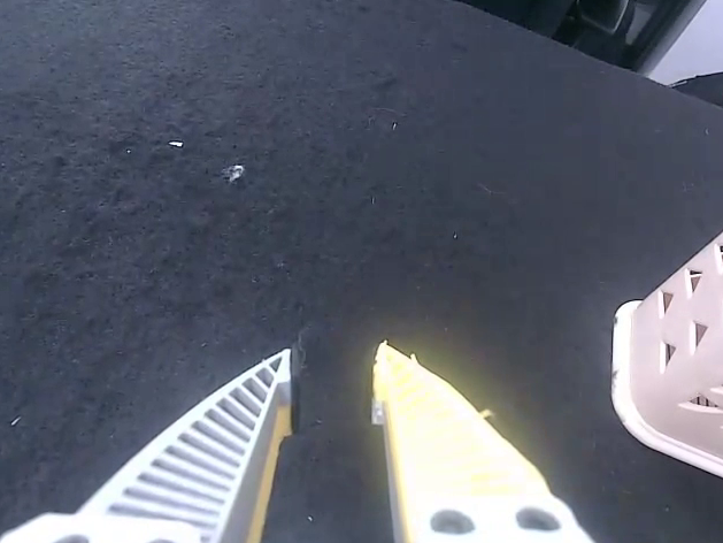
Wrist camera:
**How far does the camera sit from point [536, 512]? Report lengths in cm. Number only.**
7.9

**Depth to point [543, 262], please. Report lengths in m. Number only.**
0.248

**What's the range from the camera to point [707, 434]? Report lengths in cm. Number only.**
18.8

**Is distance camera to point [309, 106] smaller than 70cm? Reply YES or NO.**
YES.

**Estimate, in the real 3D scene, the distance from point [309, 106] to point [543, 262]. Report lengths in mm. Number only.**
141

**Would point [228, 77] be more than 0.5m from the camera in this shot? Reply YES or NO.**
NO.

